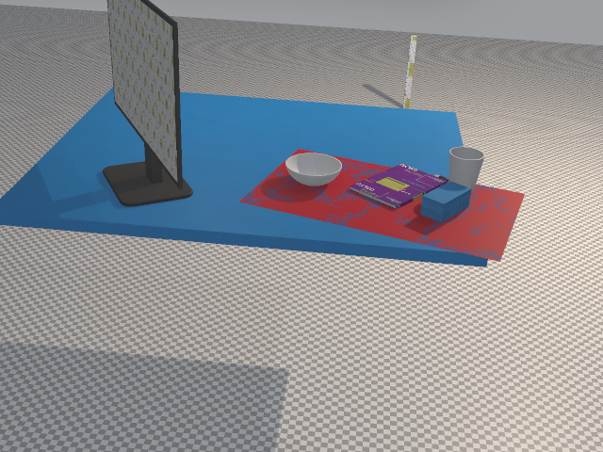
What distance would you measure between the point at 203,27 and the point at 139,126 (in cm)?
432.8

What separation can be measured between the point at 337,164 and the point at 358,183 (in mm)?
73

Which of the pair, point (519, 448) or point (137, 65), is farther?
point (519, 448)

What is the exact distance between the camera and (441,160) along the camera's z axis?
2.057m

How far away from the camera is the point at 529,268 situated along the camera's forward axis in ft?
9.682

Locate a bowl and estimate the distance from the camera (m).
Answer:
[313, 168], 1.944 m

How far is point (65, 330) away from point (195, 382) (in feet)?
1.645

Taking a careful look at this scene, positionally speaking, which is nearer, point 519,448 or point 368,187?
point 368,187

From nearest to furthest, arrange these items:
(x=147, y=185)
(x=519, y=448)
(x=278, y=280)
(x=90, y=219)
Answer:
(x=90, y=219)
(x=147, y=185)
(x=519, y=448)
(x=278, y=280)

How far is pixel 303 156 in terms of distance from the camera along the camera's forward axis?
194.2 cm

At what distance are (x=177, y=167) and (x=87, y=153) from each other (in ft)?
1.721

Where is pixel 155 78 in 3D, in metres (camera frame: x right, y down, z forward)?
(-0.300, -0.304, 1.601)

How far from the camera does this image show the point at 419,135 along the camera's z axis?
2.214m

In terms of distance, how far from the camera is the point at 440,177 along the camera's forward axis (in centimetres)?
194.1

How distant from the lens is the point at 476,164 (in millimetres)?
1826

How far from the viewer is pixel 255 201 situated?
179.7cm

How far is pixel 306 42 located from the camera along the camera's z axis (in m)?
5.668

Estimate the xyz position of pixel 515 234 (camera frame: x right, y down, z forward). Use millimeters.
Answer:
(879, 37, 3187)

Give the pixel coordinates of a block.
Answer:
[446, 201]
